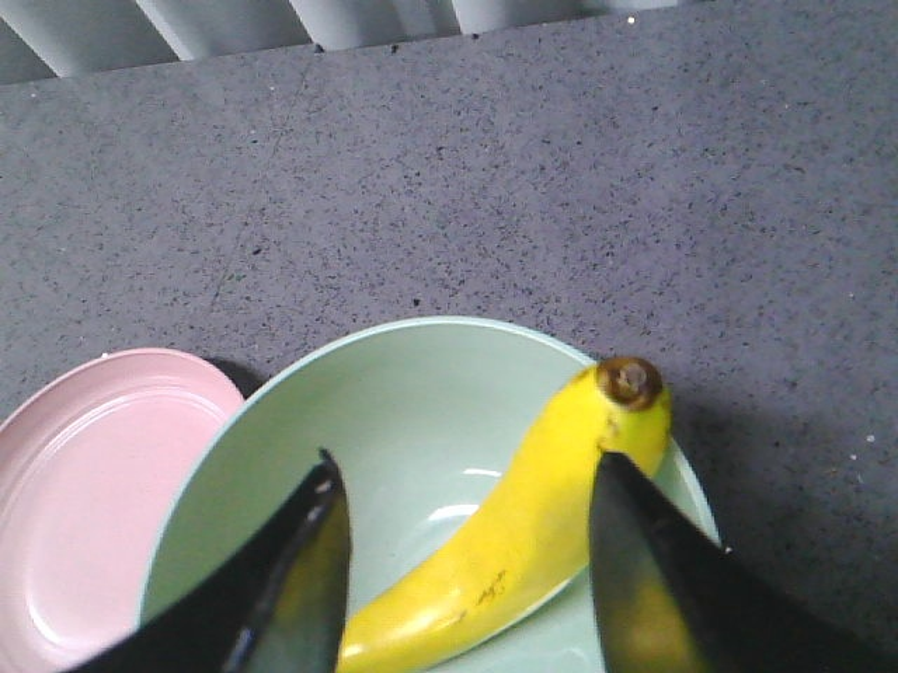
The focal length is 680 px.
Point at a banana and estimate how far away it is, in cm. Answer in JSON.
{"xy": [522, 546], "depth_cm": 23.9}
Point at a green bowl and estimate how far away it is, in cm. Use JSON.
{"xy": [423, 405], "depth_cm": 29.3}
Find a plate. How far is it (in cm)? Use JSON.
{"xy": [104, 447], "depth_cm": 40.4}
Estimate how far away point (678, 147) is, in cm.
40.4
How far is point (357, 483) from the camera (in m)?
0.30
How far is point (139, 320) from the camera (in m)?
0.46
